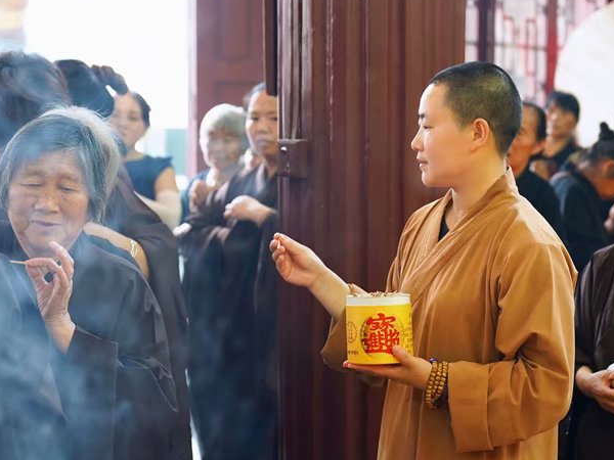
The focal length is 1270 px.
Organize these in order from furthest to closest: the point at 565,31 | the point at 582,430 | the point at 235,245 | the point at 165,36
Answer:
the point at 565,31, the point at 165,36, the point at 235,245, the point at 582,430

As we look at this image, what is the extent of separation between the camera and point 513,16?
27.4 ft

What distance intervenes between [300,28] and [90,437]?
3.86 feet

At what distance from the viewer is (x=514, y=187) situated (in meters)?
2.48

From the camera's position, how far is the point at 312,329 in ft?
10.3

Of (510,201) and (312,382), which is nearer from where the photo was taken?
(510,201)

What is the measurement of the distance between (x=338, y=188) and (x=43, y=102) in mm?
700

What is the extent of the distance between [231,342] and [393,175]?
1.58 m

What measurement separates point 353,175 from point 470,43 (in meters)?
5.31

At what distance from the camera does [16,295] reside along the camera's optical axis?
2237 millimetres

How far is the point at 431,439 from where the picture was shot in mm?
2433

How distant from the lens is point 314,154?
3054mm

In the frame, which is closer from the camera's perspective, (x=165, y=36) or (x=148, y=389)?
(x=148, y=389)

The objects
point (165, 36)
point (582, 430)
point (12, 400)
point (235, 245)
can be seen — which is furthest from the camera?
point (165, 36)

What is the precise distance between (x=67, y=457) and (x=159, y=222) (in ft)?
3.53

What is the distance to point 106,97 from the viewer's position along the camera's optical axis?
354 centimetres

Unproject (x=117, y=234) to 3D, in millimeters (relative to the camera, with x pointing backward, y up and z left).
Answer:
(-2852, -10, 419)

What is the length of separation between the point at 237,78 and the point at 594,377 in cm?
403

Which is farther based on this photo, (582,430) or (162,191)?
(162,191)

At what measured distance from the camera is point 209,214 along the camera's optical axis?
15.4 ft

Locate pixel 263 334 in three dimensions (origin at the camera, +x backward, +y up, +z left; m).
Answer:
(-4.29, -0.35, 0.14)

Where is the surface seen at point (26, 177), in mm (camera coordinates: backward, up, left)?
(-2385, 98, 516)

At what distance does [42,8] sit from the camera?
613cm
